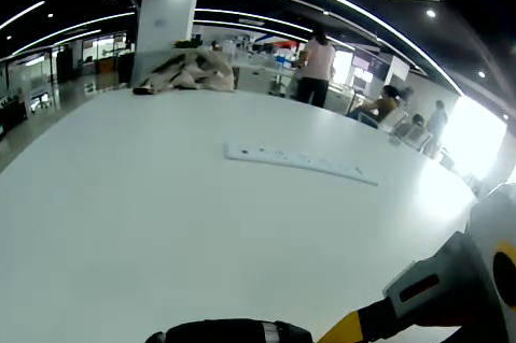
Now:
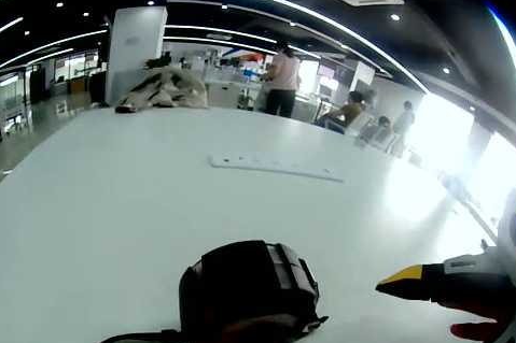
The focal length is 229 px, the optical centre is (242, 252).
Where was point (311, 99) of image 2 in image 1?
[345, 90]
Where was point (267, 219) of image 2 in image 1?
[281, 227]
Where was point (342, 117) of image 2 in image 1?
[375, 111]
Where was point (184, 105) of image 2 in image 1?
[208, 88]
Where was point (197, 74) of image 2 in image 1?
[224, 56]
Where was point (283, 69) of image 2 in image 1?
[316, 57]
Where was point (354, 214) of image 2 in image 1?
[383, 224]
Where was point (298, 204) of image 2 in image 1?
[320, 209]
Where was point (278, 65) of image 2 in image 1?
[309, 51]
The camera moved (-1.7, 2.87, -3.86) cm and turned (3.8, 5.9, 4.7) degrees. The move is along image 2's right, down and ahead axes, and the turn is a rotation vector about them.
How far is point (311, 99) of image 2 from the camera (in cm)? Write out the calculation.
In image 1: (345, 90)
Lens distortion: too large to triangulate
Estimated depth ≈ 283.2 cm
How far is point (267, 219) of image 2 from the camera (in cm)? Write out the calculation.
In image 1: (281, 227)
Lens distortion: small
Corrected for the turn = (281, 227) rotated by (-3.8, -5.9, -4.7) degrees = (255, 240)
Shift in y = 240 - 219 = 21 px
Pixels from centre = 240 - 252 = -12 px
Depth = (focal length × move down - pixels from centre × move ahead) / shift = (229 × 2.87 - (-12) × (-3.86)) / 21 = (657.23 - 46.32) / 21 = 610.91 / 21 = 29.1 cm
